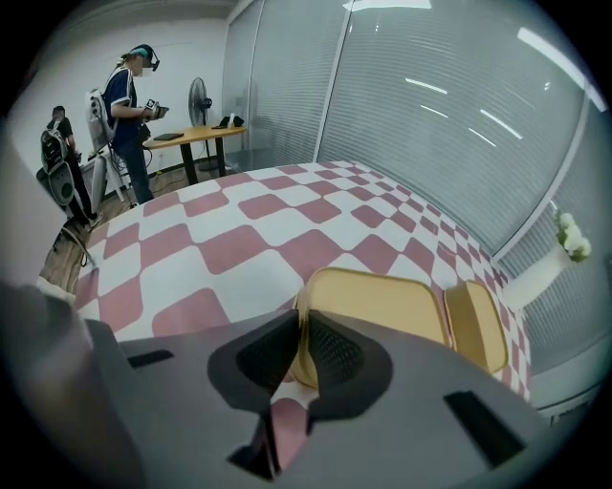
The camera's distance to the spot at (363, 172) comes out to 20.8 inches.
The estimated distance from the spot at (178, 229) to the spot at (344, 206) is 12.4 inches.
The spot at (344, 206) sits 12.0 inches from the camera.
Between the spot at (314, 203) and the spot at (362, 174), the nearer to the camera turns out to be the spot at (314, 203).
The actual distance between the spot at (235, 265) and the spot at (362, 174) is close to 21.2 inches.
The camera's distance to the spot at (235, 265) comes out to 6.5 inches.
The estimated depth of the spot at (178, 229) from the camera is 7.2 inches.
The spot at (285, 270) appears at a camera distance of 6.9 inches.
